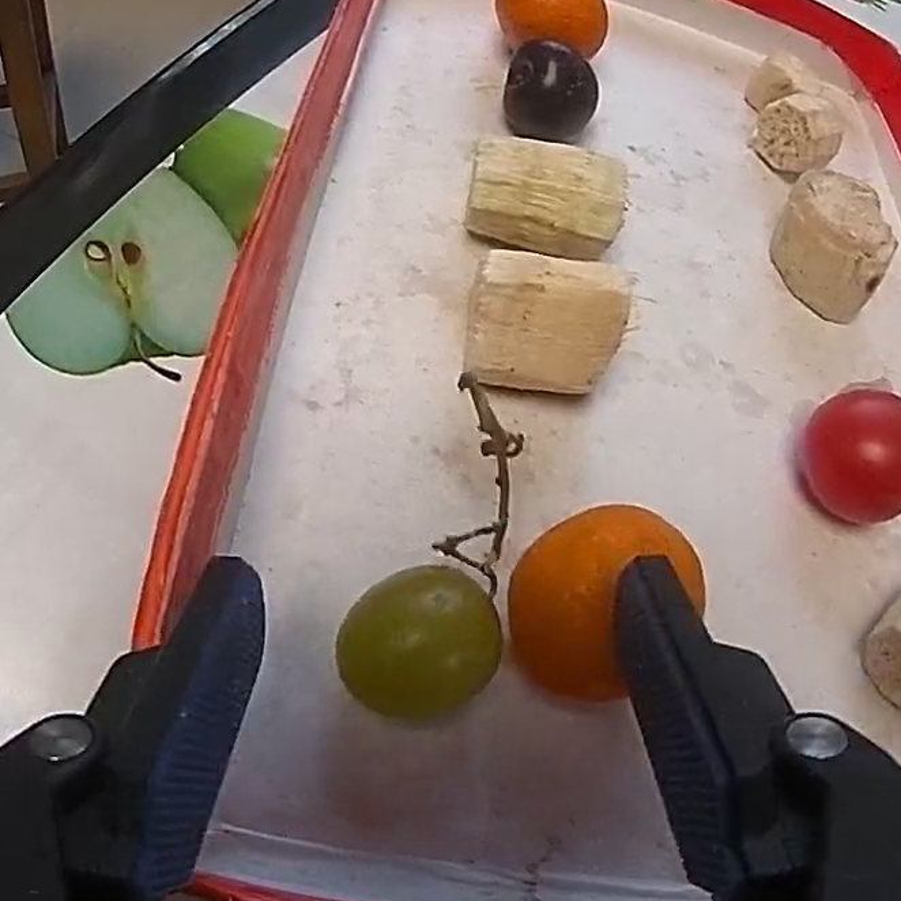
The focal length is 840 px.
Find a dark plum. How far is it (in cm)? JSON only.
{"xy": [551, 89], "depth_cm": 21.7}
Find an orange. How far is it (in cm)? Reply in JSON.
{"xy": [596, 599], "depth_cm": 13.1}
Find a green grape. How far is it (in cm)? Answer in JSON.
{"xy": [419, 643], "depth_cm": 12.8}
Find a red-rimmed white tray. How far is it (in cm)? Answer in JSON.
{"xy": [697, 376], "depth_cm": 20.0}
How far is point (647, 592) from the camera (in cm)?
11.0
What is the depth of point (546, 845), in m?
0.135
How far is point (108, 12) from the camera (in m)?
1.467
